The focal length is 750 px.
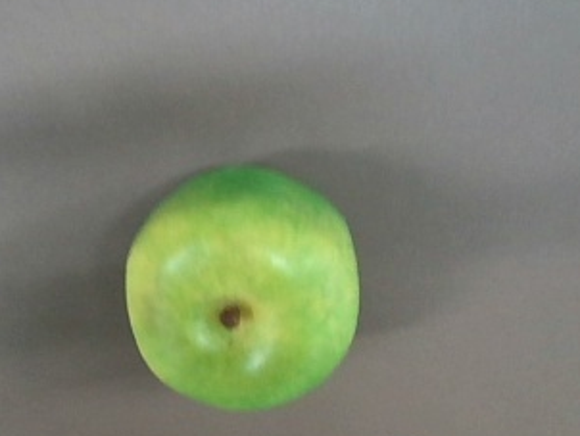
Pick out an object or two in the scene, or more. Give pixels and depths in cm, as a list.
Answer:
- apple (244, 287): 22.8 cm

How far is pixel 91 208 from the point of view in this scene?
28.9 centimetres

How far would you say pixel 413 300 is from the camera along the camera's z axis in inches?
11.81

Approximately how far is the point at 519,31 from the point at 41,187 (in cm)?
18.8

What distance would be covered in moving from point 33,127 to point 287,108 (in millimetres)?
98

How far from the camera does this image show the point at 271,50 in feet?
0.89

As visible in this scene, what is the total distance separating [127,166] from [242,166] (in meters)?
0.04

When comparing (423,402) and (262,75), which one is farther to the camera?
(423,402)

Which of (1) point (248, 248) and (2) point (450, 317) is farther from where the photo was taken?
(2) point (450, 317)

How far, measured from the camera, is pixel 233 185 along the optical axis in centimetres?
24.3

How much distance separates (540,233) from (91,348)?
7.27 inches

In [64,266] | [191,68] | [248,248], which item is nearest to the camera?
[248,248]

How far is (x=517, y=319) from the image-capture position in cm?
30.2

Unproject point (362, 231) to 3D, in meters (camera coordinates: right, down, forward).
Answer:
(0.027, 0.005, 0.292)

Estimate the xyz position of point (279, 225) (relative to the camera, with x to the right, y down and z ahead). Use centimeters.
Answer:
(-0.4, 0.2, 22.8)

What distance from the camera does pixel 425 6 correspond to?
0.27 metres

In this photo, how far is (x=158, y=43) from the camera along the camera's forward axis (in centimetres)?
27.0

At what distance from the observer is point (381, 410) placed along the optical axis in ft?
1.03
